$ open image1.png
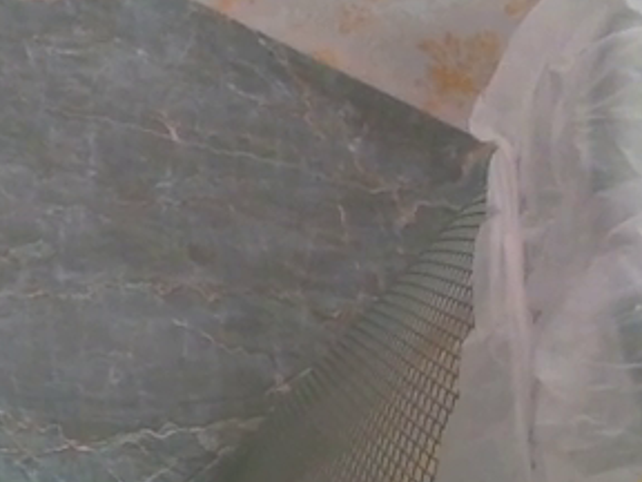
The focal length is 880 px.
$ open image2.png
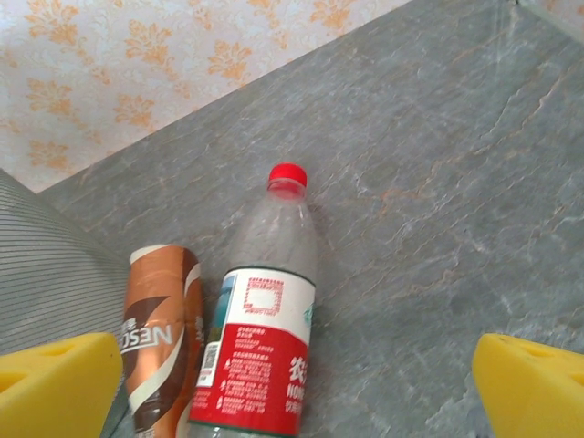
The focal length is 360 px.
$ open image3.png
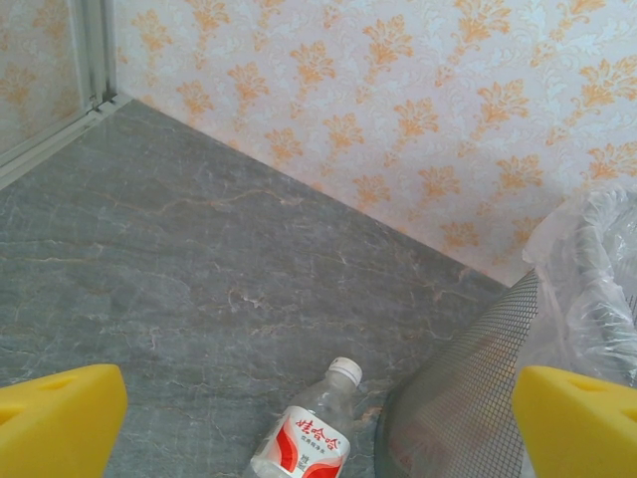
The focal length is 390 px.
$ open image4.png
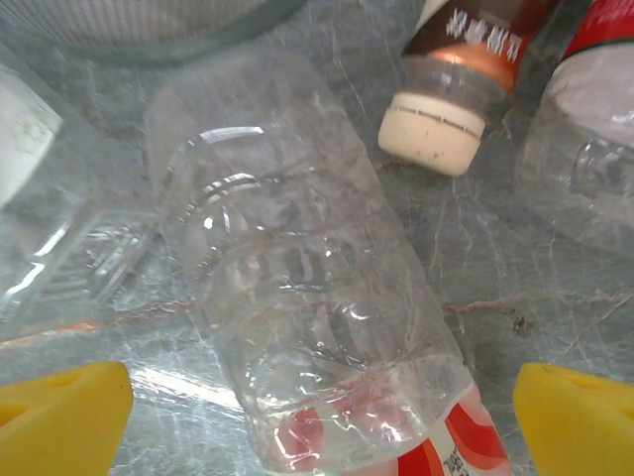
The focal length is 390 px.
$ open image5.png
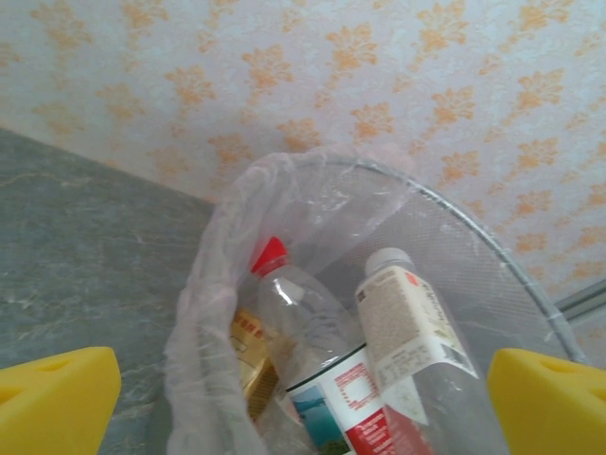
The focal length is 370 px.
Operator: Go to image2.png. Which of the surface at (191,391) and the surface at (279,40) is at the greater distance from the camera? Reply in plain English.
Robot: Farther: the surface at (279,40)
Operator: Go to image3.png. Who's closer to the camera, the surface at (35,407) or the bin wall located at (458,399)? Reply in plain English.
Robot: The surface at (35,407).
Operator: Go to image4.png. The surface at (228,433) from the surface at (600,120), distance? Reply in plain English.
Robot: They're about 16.7 centimeters apart.
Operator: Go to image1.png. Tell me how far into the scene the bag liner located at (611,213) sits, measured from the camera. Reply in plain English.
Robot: The bag liner located at (611,213) sits about 13.6 centimeters away.
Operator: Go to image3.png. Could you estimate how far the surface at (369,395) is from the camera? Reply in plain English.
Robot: It's about 40.9 centimeters away.
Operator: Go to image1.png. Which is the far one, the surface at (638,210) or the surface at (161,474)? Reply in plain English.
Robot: The farther one is the surface at (161,474).
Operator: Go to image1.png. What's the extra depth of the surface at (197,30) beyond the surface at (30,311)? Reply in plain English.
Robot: Approximately 12.9 centimeters.
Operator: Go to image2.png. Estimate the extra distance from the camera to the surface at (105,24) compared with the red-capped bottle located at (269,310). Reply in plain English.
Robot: by 17.9 centimeters
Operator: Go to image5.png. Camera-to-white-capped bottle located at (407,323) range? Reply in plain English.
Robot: 23.1 centimeters.
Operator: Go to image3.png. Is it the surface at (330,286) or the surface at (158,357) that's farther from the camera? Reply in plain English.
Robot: The surface at (330,286) is deeper.
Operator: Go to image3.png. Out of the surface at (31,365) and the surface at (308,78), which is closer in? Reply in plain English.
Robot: The closer one is the surface at (31,365).
